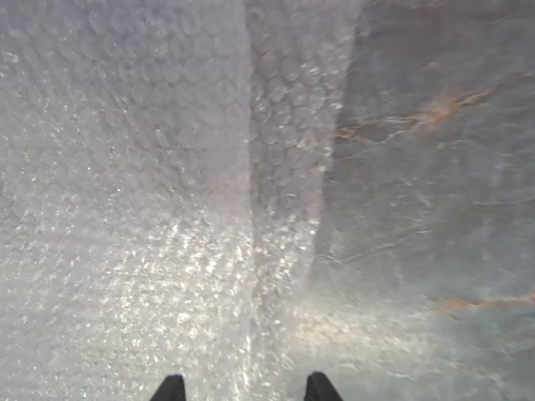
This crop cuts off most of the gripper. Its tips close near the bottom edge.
Tell me whether the bubble wrap at (49, 203) is left or right of the end effector.

left

Could you estimate how far the bubble wrap at (49, 203) is from the camera? I need it in inches. Round it.

7 inches

Up or down from the gripper's aim in the wrist cam: how far to the bubble wrap at (49, 203)? I need it in inches. Round it.

up: 1 inch

